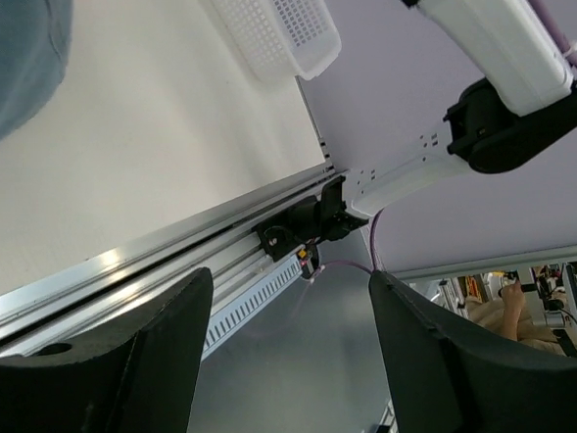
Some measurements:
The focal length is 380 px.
**Question:** Say the depth of the basket seen at [277, 27]. (Unit: cm) Number only.
**Answer:** 62.2

**Question:** Estimate the distance between the camera and the spot at pixel [129, 142]. (Unit: cm) Number only.
**Answer:** 46.9

**Question:** Work out which of the spot at pixel [508, 264] and the spot at pixel [217, 406] is closer to the camera.
**Answer:** spot at pixel [217, 406]

**Question:** Next, the distance between the spot at pixel [217, 406] and the spot at pixel [129, 142]. (Unit: cm) Number only.
**Answer:** 34.7

**Question:** How long would a straight line from the spot at pixel [267, 155] to the basket seen at [277, 27] be, in cm? Number only.
**Answer:** 21.0

**Question:** Give the 3D distance separating the spot at pixel [508, 264] and the spot at pixel [491, 25]. (Unit: cm) Number only.
**Answer:** 66.6

